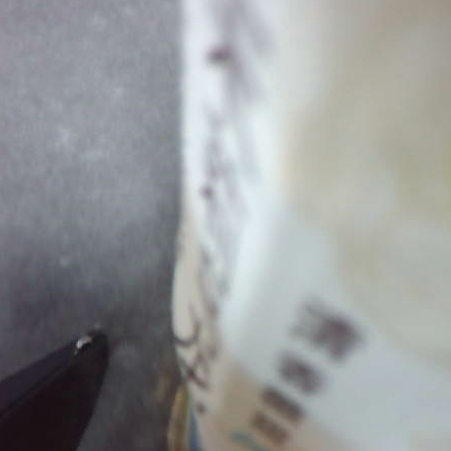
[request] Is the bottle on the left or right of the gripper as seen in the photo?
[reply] Right.
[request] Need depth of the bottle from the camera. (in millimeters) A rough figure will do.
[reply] Roughly 108 mm.
